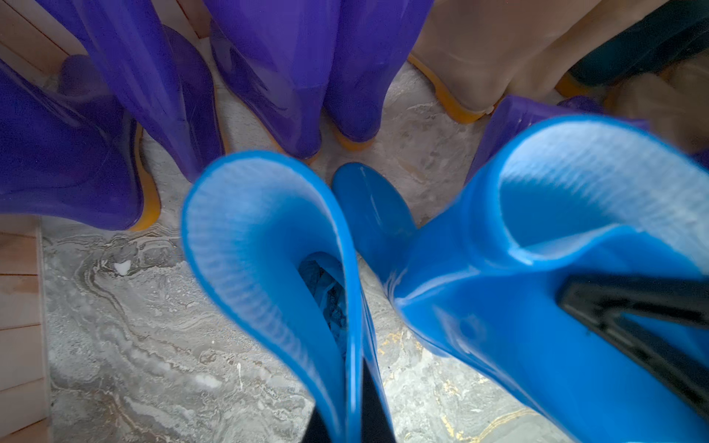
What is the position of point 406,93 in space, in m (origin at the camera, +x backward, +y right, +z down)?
(-0.368, 0.087, -0.185)

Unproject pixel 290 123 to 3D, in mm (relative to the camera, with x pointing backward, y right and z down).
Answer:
(-268, -62, -104)

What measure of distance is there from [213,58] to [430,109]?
1.038 ft

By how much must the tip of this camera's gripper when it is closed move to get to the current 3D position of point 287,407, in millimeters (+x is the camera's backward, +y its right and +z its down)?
(-203, -73, 153)

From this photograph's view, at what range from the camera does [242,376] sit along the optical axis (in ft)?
1.00

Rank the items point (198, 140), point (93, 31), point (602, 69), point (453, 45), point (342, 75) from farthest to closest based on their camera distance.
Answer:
point (602, 69) > point (453, 45) > point (198, 140) > point (342, 75) > point (93, 31)

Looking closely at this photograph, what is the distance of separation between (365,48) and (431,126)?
20.7 centimetres

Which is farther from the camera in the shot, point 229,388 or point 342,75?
point 229,388

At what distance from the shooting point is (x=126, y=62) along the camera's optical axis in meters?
0.15

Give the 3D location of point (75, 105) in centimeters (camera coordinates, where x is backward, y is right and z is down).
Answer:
(-27.7, -30.4, -12.8)

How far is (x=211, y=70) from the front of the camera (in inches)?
14.62

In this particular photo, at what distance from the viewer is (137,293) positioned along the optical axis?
319mm

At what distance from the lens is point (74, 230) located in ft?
1.09

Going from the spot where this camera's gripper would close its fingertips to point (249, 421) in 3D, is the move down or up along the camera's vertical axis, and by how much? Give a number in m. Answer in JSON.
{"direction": "down", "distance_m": 0.167}

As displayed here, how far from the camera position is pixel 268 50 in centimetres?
17.5

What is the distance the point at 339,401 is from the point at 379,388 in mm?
15

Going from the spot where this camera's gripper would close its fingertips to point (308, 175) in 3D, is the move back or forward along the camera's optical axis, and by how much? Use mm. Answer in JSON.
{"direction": "back", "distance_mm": 25}

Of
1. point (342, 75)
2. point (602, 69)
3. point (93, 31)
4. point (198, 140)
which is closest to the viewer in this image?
point (93, 31)

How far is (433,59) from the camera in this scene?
0.33 m

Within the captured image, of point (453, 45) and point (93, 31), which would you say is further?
point (453, 45)

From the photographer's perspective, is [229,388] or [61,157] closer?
[61,157]

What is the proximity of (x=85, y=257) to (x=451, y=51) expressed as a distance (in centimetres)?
52.8

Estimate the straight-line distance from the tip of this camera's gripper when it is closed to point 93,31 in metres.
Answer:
0.22

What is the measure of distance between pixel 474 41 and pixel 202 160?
1.065ft

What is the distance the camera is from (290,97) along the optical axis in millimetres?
223

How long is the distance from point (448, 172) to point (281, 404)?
355 mm

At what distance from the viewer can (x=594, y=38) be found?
227 millimetres
